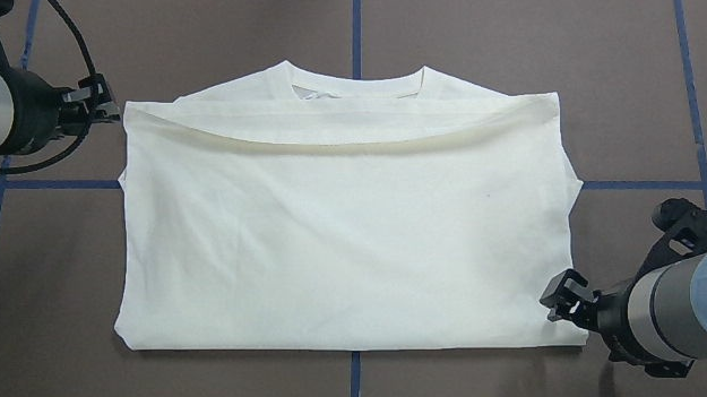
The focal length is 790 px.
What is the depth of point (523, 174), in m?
0.889
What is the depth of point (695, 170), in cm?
90.8
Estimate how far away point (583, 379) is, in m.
0.825
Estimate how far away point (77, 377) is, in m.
0.819
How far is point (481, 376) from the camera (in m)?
0.821
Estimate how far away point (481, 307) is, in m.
0.823
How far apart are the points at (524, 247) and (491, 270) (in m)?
0.044
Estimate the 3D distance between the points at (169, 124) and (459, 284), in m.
0.379
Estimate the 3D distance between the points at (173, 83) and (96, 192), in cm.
16.1
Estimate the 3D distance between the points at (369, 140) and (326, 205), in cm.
9.1
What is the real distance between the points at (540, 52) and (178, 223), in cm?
48.4
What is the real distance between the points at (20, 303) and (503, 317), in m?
0.512
